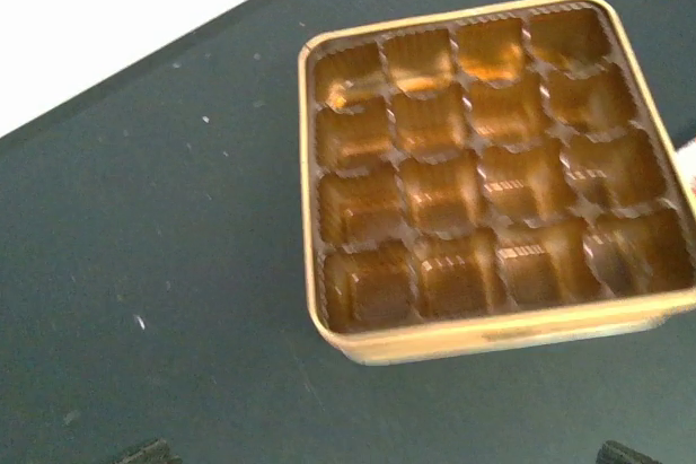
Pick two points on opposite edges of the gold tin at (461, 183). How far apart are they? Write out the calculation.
Real span: about 18.3 cm
Edges: (302, 209), (672, 150)
Apparent span = sqrt((672 - 302)^2 + (209 - 150)^2) = 375 px
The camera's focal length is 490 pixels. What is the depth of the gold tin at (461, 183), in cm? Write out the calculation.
Depth = focal length * real span / apparent span = 490 * 18.3 / 375 = 23.9 cm
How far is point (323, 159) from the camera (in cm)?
26.8
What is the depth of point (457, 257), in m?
0.255
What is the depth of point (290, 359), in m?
0.271
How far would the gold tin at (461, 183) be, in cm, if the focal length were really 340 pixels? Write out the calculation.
Depth = focal length * real span / apparent span = 340 * 18.3 / 375 = 16.6 cm
